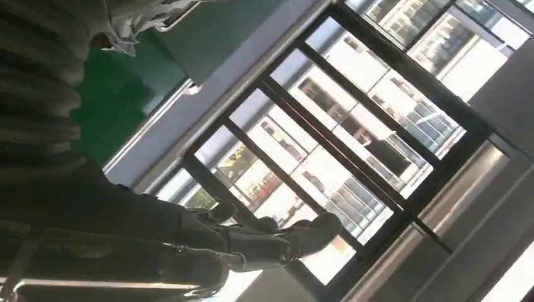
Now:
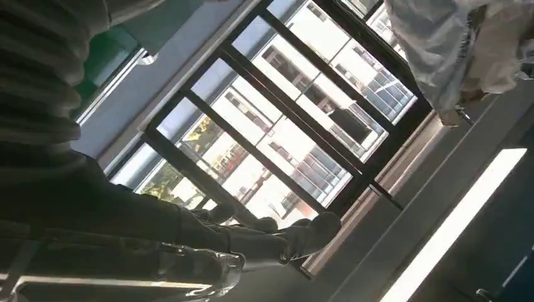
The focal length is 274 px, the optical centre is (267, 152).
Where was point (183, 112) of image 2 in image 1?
[220, 140]
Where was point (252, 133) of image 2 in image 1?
[285, 161]
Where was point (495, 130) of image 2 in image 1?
out of view
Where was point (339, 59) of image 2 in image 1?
[377, 90]
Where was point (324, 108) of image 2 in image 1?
[360, 139]
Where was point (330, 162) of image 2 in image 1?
[366, 194]
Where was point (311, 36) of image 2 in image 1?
[348, 67]
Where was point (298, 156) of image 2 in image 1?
[331, 187]
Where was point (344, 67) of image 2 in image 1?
[381, 97]
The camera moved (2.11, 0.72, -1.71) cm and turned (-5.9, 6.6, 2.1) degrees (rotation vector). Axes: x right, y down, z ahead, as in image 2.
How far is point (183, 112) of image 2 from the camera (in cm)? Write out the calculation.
In image 1: (220, 140)
Lens distortion: small
Corrected for the turn = (220, 140) rotated by (5.9, -6.6, -2.1) degrees = (185, 113)
Disparity in x = 185 - 183 = 2 px, too small to triangulate
Estimated depth ≈ 234.7 cm
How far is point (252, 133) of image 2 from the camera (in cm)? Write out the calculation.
In image 1: (285, 161)
Lens distortion: small
Corrected for the turn = (285, 161) rotated by (5.9, -6.6, -2.1) degrees = (253, 133)
Disparity in x = 253 - 252 = 1 px, too small to triangulate
Estimated depth ≈ 235.9 cm
